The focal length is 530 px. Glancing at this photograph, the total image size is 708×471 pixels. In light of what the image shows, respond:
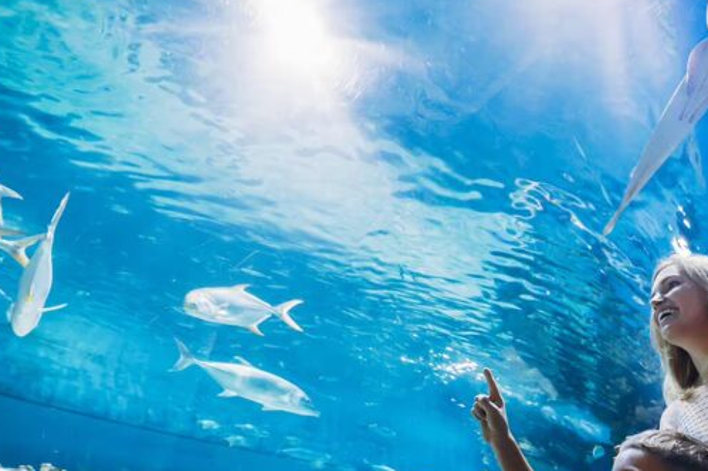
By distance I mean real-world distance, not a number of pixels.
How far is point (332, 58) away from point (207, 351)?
21.3 m

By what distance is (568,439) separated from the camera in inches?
513

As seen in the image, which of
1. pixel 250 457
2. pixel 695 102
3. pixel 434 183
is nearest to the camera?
pixel 695 102

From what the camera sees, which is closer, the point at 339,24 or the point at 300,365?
the point at 339,24

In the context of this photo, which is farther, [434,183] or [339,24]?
[434,183]

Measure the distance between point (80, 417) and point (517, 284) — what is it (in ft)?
113

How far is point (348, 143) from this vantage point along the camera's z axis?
8.81 meters

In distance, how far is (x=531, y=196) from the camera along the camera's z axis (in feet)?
26.7

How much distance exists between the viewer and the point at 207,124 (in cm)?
1004

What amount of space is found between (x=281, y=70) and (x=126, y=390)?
92.6ft

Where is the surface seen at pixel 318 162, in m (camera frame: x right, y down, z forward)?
(-0.46, -1.16, 9.61)

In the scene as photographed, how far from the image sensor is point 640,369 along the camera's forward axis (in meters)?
10.1

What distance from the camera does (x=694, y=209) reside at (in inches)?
274

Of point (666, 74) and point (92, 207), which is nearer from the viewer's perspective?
point (666, 74)

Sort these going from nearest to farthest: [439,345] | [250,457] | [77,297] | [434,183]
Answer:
1. [434,183]
2. [439,345]
3. [77,297]
4. [250,457]

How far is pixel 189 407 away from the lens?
33.6 meters

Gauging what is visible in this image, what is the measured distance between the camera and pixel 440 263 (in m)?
11.0

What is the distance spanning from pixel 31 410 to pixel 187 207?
93.8 ft

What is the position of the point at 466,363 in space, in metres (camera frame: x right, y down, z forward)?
(3.53, 3.97, 15.68)

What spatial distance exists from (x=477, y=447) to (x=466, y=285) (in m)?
14.2

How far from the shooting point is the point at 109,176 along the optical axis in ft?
45.8

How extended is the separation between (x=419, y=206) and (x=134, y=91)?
16.5 ft

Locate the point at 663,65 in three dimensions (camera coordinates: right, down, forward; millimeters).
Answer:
(3553, -1922, 5825)
